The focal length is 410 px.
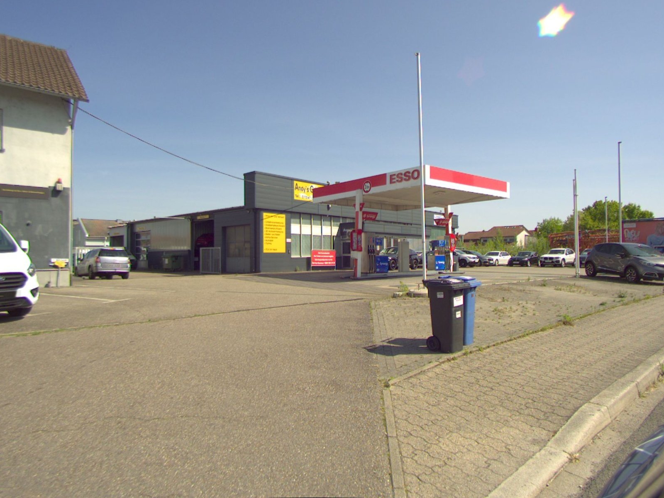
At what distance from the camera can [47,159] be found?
13.9m

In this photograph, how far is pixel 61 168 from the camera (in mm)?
14184

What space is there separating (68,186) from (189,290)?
19.4ft

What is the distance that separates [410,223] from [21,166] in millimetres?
31127

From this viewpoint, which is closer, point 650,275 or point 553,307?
point 553,307

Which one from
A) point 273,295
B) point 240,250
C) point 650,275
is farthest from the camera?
point 240,250

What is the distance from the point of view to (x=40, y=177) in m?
13.8

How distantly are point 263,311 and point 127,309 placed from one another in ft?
10.4

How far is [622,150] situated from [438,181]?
12.6m

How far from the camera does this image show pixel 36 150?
1373 cm

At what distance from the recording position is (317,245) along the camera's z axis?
29.7 meters

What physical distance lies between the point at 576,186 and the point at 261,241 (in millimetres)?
16822

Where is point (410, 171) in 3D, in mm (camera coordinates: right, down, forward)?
(3396, -3253, 18103)

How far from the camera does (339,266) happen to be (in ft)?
102

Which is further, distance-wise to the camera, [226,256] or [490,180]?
[226,256]

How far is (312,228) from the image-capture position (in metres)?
29.2

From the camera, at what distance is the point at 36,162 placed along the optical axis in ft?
45.0

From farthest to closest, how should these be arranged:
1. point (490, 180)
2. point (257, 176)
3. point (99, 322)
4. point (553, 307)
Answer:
point (257, 176), point (490, 180), point (553, 307), point (99, 322)

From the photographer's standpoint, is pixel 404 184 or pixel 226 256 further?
pixel 226 256

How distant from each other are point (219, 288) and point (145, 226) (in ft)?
84.8

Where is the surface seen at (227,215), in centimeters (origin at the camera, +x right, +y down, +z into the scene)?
(-713, -222, 2771)

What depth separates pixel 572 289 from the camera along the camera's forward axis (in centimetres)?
1291

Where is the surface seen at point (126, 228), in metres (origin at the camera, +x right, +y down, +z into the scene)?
(-19.68, -1.84, 38.69)
